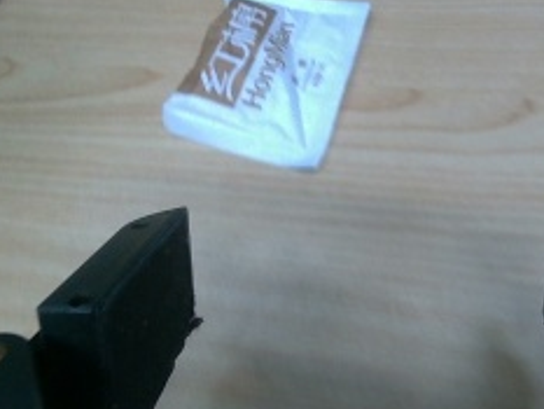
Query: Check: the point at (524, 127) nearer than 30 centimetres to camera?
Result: yep
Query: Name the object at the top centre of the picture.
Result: A white and brown printed sachet
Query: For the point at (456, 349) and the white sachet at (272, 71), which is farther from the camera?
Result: the white sachet at (272, 71)
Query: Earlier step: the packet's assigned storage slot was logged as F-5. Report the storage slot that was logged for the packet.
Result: Slot F-5
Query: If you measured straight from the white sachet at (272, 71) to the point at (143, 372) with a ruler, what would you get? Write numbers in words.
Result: eleven centimetres
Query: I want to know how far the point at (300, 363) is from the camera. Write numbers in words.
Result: eleven centimetres
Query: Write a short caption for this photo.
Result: A black gripper finger hovers over a wood-grain surface with a printed packet on it.
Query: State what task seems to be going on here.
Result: The gripper appears to be approaching a small packet on the table, perhaps to pick it up.
